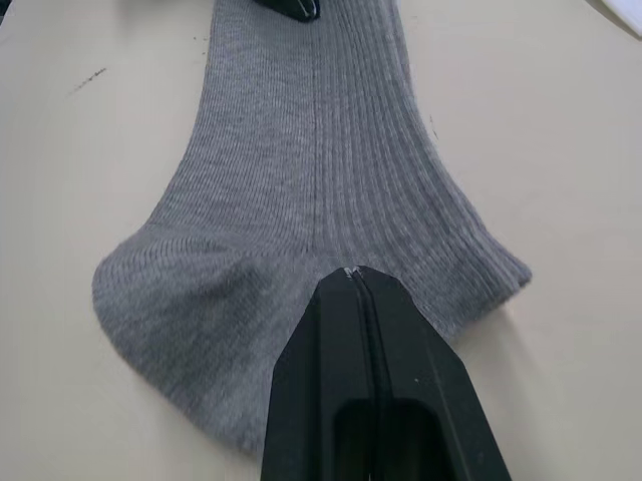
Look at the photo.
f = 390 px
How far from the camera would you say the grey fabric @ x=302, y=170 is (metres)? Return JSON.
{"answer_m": 0.120}
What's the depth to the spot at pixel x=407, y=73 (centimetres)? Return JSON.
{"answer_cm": 13.8}
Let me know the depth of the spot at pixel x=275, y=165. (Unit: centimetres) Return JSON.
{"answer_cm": 12.1}
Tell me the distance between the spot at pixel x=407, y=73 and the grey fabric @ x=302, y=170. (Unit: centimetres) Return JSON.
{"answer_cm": 5.5}
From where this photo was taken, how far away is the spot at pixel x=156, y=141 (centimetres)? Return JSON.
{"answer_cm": 12.5}
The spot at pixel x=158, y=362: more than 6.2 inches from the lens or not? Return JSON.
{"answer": false}
